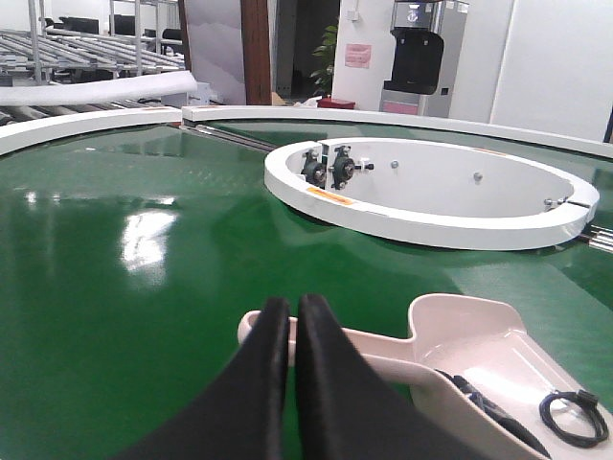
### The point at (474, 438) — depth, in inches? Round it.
Depth: 11 in.

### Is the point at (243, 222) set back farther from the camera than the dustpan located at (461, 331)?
yes

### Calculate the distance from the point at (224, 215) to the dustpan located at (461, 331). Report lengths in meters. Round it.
~0.38 m

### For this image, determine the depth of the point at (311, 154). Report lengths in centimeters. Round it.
101 cm or so.

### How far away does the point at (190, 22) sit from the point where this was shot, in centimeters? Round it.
I'd say 209 cm.

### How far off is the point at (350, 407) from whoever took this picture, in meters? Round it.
Around 0.07 m.

